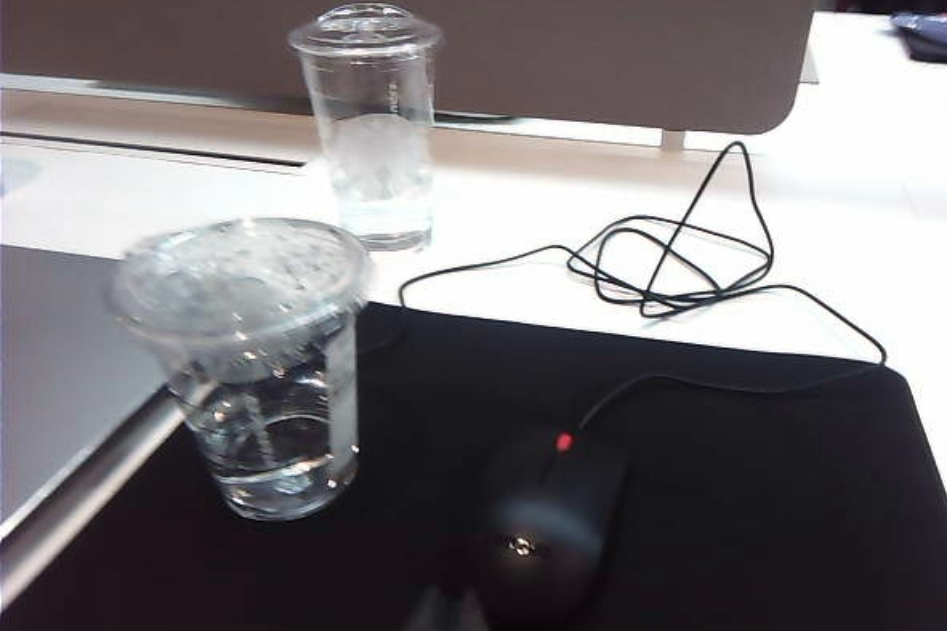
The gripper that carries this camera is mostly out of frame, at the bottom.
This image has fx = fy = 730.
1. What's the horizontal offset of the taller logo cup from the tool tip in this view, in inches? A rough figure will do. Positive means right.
-4
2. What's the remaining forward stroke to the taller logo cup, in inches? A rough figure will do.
16
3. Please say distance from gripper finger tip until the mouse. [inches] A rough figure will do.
7
